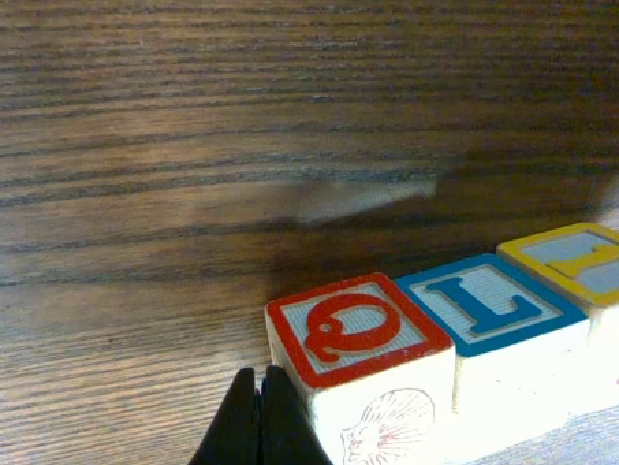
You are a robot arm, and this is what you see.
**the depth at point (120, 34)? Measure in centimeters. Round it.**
7 cm

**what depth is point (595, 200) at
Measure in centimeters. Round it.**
13 cm

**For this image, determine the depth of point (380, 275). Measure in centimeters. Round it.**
10 cm

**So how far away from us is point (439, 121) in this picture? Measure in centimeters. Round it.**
10 cm

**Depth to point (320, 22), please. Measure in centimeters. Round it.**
8 cm

